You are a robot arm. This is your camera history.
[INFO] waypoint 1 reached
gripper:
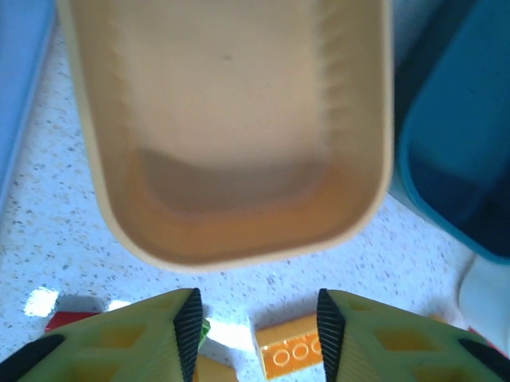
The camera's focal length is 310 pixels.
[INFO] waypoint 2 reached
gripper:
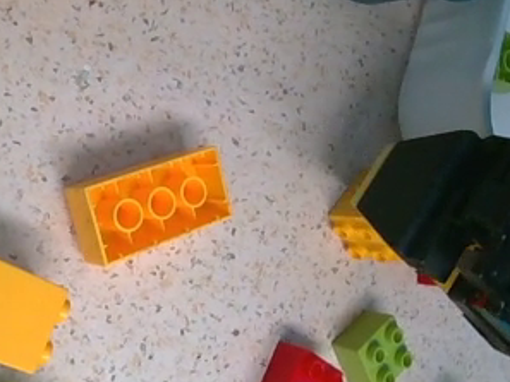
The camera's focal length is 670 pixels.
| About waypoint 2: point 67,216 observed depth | 26.3 cm |
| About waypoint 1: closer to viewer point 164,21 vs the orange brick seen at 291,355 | Point 164,21 |
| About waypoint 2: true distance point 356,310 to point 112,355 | 14.9 cm |
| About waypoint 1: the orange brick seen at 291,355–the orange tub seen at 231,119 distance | 18.7 cm |
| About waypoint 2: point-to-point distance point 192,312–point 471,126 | 16.2 cm |
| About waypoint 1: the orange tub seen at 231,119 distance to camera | 22.0 cm |
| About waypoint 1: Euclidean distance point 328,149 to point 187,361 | 18.2 cm |
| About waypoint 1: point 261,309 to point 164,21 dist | 22.3 cm |
